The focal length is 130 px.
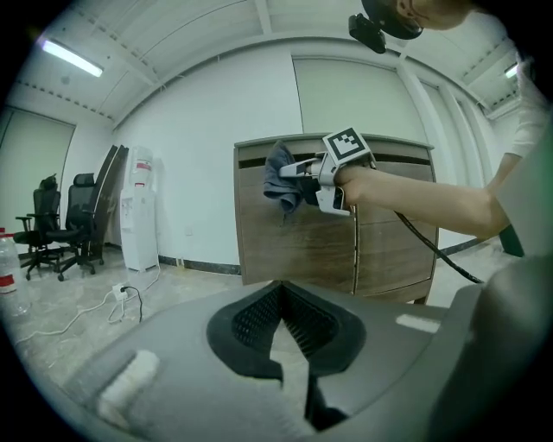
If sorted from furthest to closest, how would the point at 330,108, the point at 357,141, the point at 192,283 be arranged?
the point at 330,108 > the point at 192,283 > the point at 357,141

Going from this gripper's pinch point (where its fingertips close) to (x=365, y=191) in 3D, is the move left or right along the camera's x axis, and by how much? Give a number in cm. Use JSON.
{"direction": "right", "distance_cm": 14.4}

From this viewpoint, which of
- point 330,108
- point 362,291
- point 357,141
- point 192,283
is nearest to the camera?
point 357,141

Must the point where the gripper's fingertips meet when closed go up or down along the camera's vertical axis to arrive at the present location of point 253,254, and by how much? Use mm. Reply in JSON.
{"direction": "down", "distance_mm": 64}

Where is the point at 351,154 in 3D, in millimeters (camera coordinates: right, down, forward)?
(121, -106, 185)

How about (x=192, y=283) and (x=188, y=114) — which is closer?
(x=192, y=283)

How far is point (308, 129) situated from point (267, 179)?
1.131 m

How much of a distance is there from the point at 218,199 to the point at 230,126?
0.655m

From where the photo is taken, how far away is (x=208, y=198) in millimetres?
1013

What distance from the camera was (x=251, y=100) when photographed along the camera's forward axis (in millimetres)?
922

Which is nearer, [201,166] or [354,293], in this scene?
[354,293]

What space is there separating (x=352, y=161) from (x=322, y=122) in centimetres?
121.4

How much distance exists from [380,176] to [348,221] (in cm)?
20.1

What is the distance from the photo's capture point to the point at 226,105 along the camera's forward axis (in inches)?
37.60

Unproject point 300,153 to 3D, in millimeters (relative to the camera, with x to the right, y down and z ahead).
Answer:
(70, -202, 378)

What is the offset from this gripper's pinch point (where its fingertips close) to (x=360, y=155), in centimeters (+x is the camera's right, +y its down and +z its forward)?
(12.8, -15.5, 7.0)

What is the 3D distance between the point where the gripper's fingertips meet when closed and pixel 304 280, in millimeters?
325

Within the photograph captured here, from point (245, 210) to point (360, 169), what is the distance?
32.8 centimetres

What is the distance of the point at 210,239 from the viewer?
1.029 metres

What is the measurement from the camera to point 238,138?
955mm

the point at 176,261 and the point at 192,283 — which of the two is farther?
the point at 176,261

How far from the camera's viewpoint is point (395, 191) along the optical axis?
17.6cm

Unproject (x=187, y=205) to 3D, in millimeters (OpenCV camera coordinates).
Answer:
(-815, -111, 1047)

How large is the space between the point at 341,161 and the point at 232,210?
3.005 feet

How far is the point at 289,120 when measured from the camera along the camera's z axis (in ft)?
2.927

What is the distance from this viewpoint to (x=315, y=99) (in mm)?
1023

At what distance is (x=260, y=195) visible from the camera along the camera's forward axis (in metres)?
0.398
